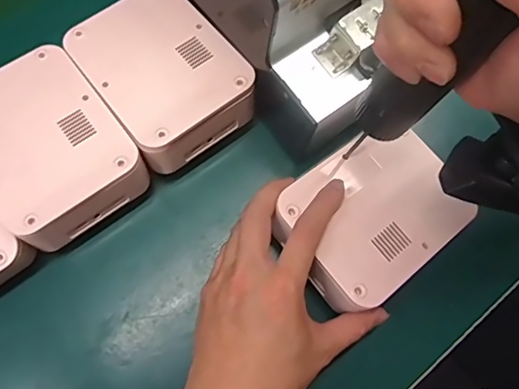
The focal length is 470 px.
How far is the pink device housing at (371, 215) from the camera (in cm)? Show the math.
Edges: (311, 268), (442, 164)
True size ≈ 11.8 cm
Apparent size = √((442 − 311)² + (268 − 164)²) = 167 px
Depth = focal length × true size ÷ apparent size = 470 × 11.8 ÷ 167 = 33.2 cm
